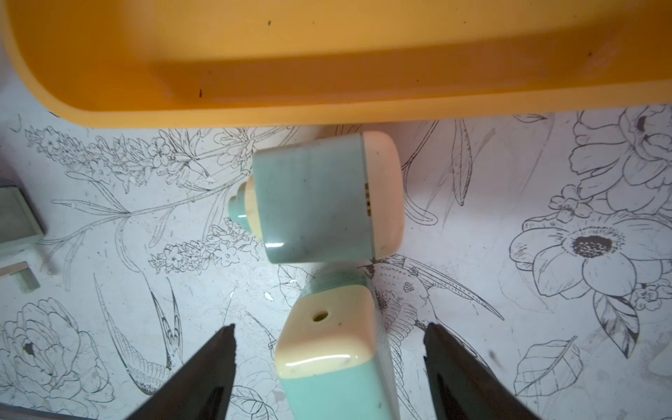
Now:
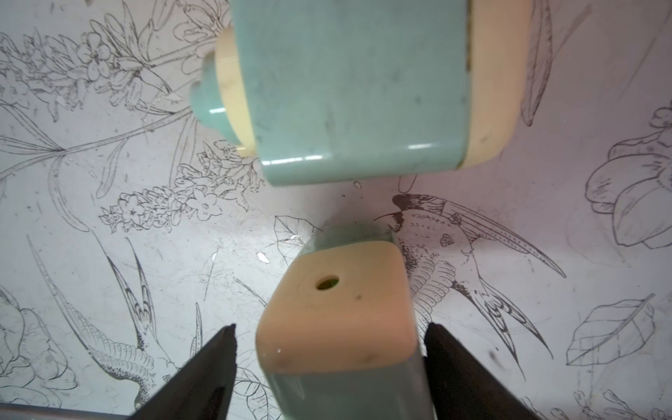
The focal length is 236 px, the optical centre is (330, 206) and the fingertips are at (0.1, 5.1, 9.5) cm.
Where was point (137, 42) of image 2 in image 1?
[188, 144]
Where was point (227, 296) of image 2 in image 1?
[239, 326]
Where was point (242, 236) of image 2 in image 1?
[254, 279]
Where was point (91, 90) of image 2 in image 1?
[154, 173]
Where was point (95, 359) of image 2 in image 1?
[131, 376]
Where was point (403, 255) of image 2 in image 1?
[375, 297]
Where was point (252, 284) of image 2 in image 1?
[259, 317]
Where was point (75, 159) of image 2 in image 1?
[137, 219]
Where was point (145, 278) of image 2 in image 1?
[178, 309]
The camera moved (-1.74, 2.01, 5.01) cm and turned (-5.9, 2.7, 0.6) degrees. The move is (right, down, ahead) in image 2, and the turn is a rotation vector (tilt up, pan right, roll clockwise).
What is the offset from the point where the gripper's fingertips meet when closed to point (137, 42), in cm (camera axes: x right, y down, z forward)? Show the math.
Same point in image 1: (188, 144)
Lens distortion: small
Without the rotation = (188, 144) rotated by (5.9, -2.7, -0.6) degrees = (166, 116)
Disparity in y = 116 − 42 = 74 px
Pixels from centre = 116 − 206 = -90 px
Depth = (focal length × move down − pixels from centre × move ahead) / disparity = (236 × 2.01 − (-90) × 5.01) / 74 = (474.36 − (-450.9)) / 74 = 925.26 / 74 = 12.5 cm
Right of the camera ≈ -10.3 cm
Down from the camera ≈ -8.1 cm
From the fingertips = (right, down, depth) − fingertips = (-10.3, -8.1, 12.5) − (0.1, 5.1, 9.5) = (-10.4, -13.2, 3.0) cm
Between the fingers? no
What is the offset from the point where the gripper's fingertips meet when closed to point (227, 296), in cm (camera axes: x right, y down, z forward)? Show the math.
Same point in image 1: (239, 326)
Lens distortion: small
Without the rotation = (239, 326) rotated by (5.9, -2.7, -0.6) degrees = (232, 300)
Disparity in x = 232 − 227 = 5 px, too small to triangulate
Estimated depth ≈ 16.6 cm
Right of the camera ≈ -7.2 cm
Down from the camera ≈ 5.9 cm
From the fingertips = (right, down, depth) − fingertips = (-7.2, 5.9, 16.6) − (0.1, 5.1, 9.5) = (-7.3, 0.8, 7.1) cm
Between the fingers? no
